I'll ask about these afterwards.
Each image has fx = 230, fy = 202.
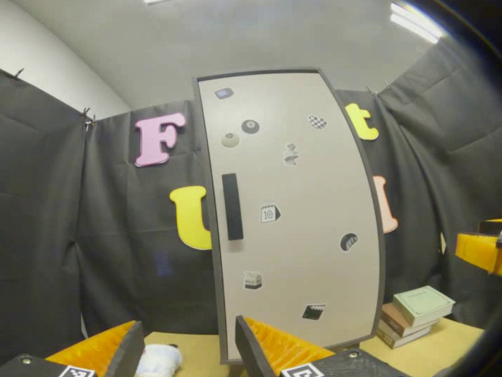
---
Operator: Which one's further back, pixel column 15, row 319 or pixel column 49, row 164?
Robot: The farther one is pixel column 49, row 164.
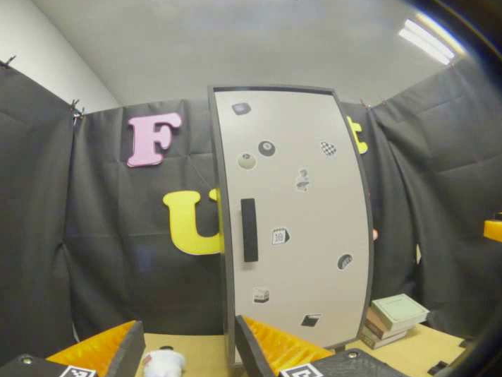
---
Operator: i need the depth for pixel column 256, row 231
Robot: 0.512 m, roughly.
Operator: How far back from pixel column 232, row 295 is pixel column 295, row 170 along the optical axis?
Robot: 0.096 m behind.
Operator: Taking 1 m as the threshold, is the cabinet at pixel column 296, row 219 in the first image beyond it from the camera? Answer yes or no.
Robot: No.
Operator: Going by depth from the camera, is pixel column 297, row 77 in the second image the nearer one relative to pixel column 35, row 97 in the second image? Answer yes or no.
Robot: No.
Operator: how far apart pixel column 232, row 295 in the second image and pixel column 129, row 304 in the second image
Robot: Straight line: 0.717 m.
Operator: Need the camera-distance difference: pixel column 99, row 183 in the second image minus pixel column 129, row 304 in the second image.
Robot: 0.139 m, approximately.
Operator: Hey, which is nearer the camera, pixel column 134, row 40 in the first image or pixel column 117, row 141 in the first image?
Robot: It's pixel column 117, row 141 in the first image.
